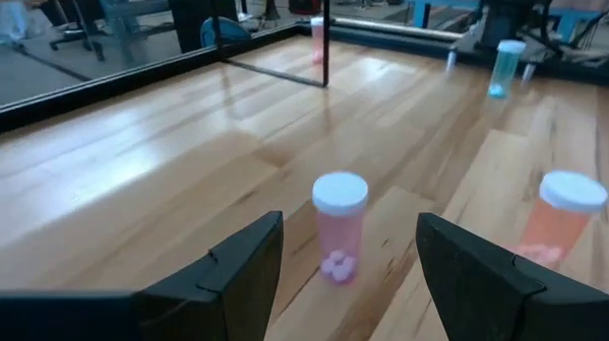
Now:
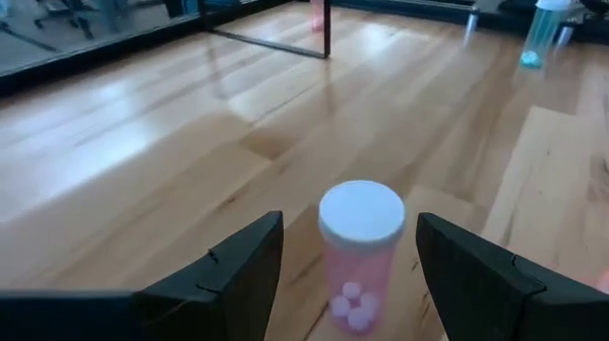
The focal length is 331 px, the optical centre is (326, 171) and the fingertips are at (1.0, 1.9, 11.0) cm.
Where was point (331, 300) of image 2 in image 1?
[322, 262]
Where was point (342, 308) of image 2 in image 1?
[329, 266]
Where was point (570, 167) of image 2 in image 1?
[514, 176]
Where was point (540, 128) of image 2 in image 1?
[495, 146]
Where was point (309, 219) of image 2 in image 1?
[306, 211]
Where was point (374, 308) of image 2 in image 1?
[352, 264]
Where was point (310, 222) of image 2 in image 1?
[307, 213]
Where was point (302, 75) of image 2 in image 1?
[304, 101]
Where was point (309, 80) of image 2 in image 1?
[310, 105]
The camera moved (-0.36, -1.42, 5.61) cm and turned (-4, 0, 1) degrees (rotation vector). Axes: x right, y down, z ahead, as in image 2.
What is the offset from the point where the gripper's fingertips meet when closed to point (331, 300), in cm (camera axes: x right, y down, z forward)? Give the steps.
In image 1: (322, 262)
Lens distortion: small
With the camera's turn undone = (322, 262) rotated by (4, 0, -1) degrees = (323, 238)
Shift in y = 238 - 300 = -62 px
Pixels from centre = 238 - 171 = 67 px
Depth = (focal length * move down - pixels from centre * move ahead) / shift = (331 * (-1.42) - 67 * 5.61) / (-62) = (-470.02 - 375.87) / (-62) = -845.89 / (-62) = 13.6 cm
Right of the camera = (x - centre x) * depth / focal length = (331 - 326) * 13.6 / 331 = 0.2 cm
Down from the camera = (y - centre y) * depth / focal length = (300 - 171) * 13.6 / 331 = 5.3 cm
Offset = (right, down, depth) - fingertips = (0.2, 5.3, 13.6) - (1.0, 1.9, 11.0) = (-0.8, 3.4, 2.6) cm
Between the fingers? no
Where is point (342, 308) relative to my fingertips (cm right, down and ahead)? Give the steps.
In image 1: (329, 266)
Lens distortion: small
With the camera's turn undone = (329, 266) rotated by (4, 0, -1) degrees = (330, 241)
Shift in y = 241 - 308 = -67 px
Pixels from centre = 241 - 171 = 70 px
Depth = (focal length * move down - pixels from centre * move ahead) / shift = (331 * (-1.42) - 70 * 5.61) / (-67) = (-470.02 - 392.7) / (-67) = -862.72 / (-67) = 12.9 cm
Right of the camera = (x - centre x) * depth / focal length = (342 - 326) * 12.9 / 331 = 0.6 cm
Down from the camera = (y - centre y) * depth / focal length = (308 - 171) * 12.9 / 331 = 5.3 cm
Offset = (right, down, depth) - fingertips = (0.6, 5.3, 12.9) - (1.0, 1.9, 11.0) = (-0.4, 3.4, 1.9) cm
Between the fingers? no
